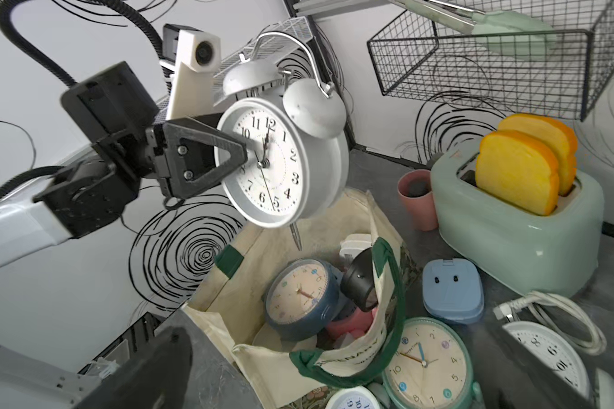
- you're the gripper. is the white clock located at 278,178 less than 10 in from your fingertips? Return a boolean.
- true
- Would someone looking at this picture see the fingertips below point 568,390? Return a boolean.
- false
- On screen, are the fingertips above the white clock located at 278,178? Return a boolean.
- false
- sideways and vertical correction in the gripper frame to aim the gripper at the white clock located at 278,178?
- 1.8 in to the left; 1.3 in down
